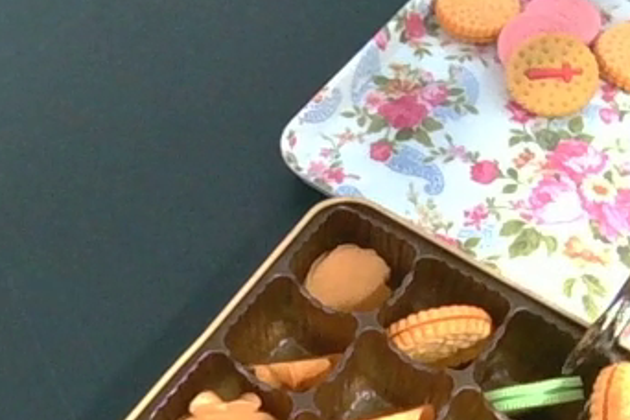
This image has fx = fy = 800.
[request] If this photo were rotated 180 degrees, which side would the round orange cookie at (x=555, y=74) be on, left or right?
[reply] Left.
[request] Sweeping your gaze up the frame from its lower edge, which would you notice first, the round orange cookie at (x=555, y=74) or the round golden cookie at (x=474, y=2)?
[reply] The round orange cookie.
